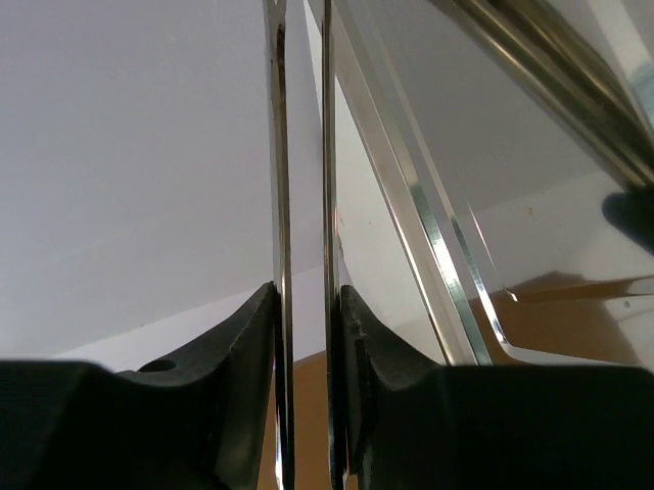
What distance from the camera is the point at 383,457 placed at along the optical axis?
0.207 ft

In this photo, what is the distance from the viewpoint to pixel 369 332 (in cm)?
9.9

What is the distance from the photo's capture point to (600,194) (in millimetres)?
86

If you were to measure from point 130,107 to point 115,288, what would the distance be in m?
0.470

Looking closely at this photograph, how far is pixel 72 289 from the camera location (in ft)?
2.305

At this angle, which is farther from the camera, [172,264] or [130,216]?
[172,264]

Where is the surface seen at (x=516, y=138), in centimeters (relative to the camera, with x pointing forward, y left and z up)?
(10.8, -5.1, 3.1)

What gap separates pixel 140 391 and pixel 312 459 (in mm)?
481

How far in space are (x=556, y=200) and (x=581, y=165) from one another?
1.3 cm

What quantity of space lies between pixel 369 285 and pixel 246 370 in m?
0.478

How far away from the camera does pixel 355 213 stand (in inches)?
18.19

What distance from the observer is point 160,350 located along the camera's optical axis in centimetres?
94.4

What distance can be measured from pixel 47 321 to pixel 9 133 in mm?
553

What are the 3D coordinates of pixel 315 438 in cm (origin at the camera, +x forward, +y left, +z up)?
(47.4, 1.4, -22.3)

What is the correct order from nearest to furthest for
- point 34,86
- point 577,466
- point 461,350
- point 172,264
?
point 577,466, point 461,350, point 34,86, point 172,264

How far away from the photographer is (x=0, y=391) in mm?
33

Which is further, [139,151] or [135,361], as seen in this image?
[135,361]

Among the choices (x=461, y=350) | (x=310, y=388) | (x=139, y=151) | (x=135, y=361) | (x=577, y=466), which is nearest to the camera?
(x=577, y=466)

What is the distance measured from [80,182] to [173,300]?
48.3 cm

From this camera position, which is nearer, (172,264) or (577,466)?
(577,466)

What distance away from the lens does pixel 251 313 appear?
0.113 m

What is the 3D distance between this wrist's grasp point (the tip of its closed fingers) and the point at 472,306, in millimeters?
81

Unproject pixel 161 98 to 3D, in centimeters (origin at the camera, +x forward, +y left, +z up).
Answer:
(39.1, 16.3, 15.1)

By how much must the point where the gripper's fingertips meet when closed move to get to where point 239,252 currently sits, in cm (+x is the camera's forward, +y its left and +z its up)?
(64.0, 16.6, 1.4)

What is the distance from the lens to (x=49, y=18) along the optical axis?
0.294 metres

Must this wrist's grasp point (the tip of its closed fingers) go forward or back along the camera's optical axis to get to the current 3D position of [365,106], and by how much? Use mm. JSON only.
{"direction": "forward", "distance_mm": 83}

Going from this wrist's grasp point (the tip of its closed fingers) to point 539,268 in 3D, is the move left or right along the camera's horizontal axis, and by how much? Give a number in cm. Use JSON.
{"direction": "right", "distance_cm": 6.9}
